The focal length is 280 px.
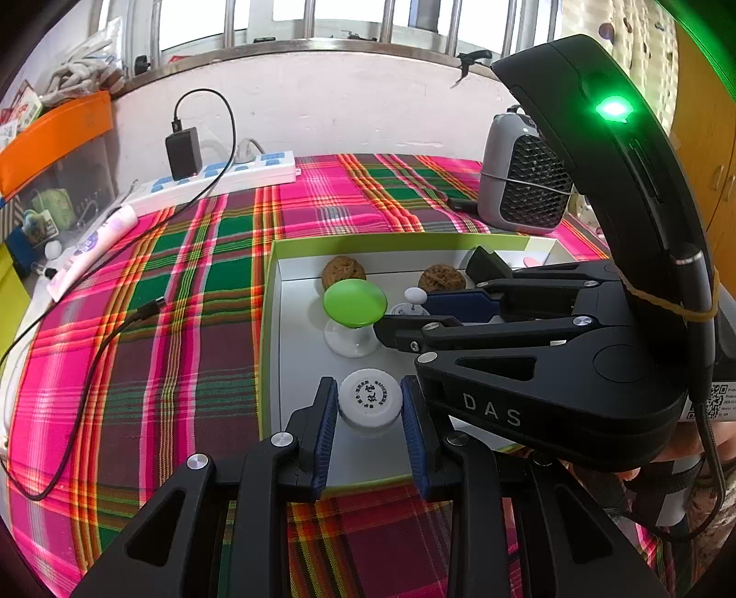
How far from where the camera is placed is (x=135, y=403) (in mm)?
120

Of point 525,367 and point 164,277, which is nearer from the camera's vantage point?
point 525,367

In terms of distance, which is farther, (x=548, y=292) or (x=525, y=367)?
(x=548, y=292)

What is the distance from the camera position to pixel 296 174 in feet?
1.130

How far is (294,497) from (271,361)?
75 millimetres

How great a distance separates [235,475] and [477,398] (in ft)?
0.235

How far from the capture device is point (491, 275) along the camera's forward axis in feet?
0.614

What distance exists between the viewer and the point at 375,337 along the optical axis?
0.163 m

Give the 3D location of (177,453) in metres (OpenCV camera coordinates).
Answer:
(-0.097, 0.072, 0.107)

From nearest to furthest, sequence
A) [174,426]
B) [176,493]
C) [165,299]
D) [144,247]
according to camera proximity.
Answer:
1. [176,493]
2. [174,426]
3. [165,299]
4. [144,247]

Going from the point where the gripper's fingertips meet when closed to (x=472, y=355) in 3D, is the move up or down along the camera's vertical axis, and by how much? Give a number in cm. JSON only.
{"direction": "up", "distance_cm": 2.1}

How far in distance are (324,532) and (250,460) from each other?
61 mm

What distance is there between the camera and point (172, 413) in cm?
12.1

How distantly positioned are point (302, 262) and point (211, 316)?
0.072 meters

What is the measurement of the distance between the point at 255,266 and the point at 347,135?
38.5 cm

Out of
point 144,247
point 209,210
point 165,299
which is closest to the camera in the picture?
point 165,299

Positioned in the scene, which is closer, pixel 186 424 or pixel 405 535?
pixel 405 535

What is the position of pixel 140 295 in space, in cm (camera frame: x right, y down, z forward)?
(-18.5, -1.4, 17.6)

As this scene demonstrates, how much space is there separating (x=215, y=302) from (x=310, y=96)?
0.420m

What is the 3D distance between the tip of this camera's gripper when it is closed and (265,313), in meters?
0.060

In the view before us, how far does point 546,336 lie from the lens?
7.9 cm

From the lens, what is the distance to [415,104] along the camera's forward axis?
43.0 centimetres

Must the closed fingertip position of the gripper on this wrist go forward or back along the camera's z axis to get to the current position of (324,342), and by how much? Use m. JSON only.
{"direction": "forward", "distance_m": 0.032}

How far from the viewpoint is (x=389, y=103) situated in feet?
1.381

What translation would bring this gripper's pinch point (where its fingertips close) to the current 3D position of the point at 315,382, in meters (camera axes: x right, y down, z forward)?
(-0.027, 0.002, 0.014)

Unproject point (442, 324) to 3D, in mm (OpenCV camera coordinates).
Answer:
(32, 5, 120)

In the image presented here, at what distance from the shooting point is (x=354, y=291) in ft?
0.488
